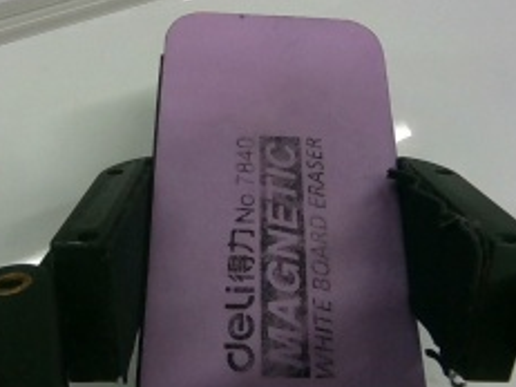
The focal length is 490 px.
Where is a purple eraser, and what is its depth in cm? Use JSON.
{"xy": [282, 363], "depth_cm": 7.9}
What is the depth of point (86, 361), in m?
0.073
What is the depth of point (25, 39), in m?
0.171
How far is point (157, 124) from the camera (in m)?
0.094
